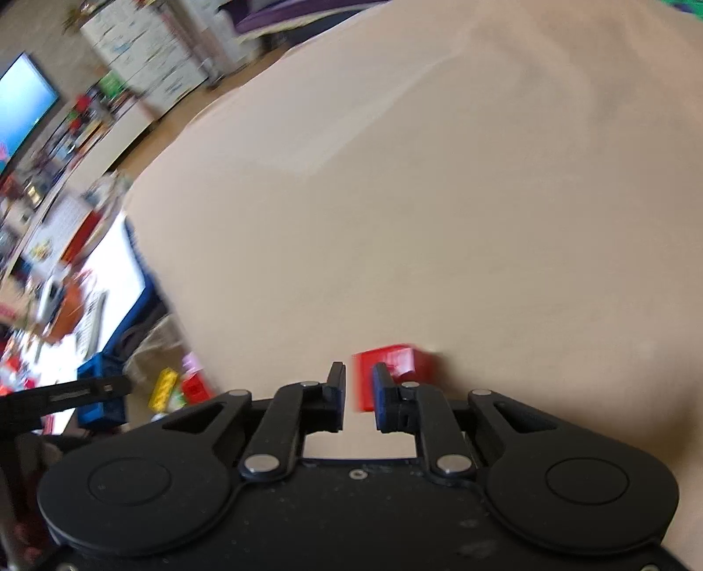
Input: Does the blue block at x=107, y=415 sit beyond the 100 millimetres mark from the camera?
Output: yes
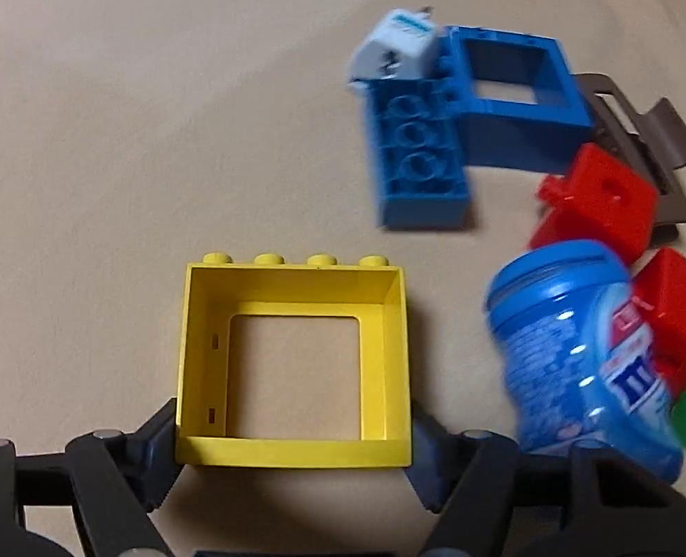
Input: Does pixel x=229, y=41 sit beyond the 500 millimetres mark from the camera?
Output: no
